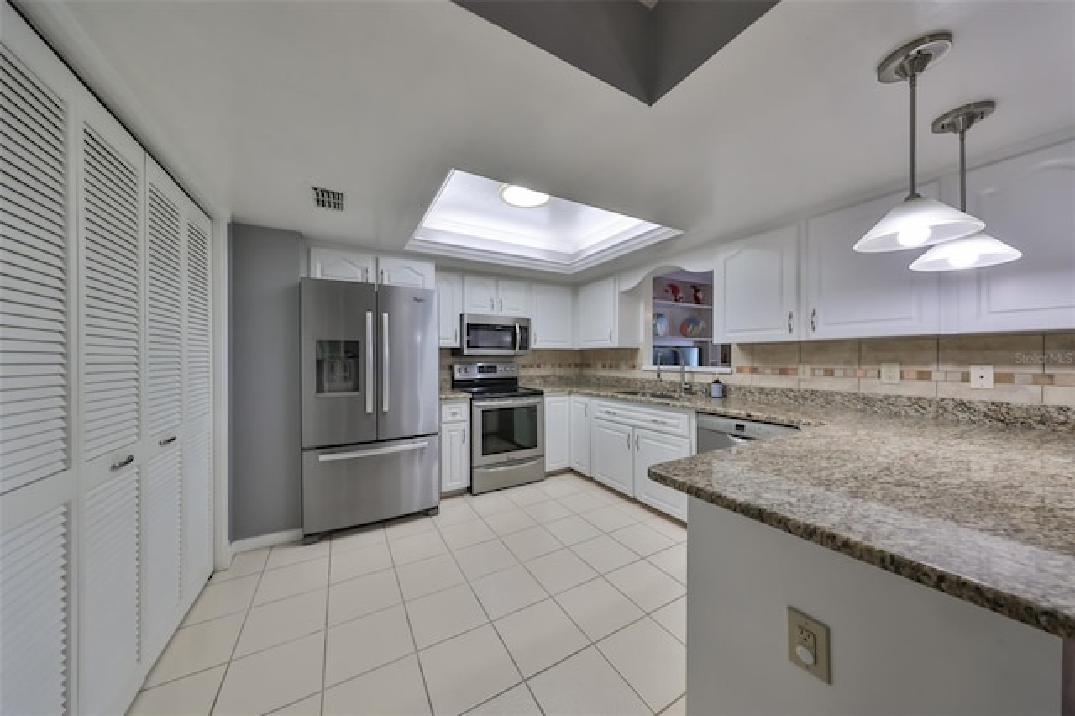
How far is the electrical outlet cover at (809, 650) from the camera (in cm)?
74.8
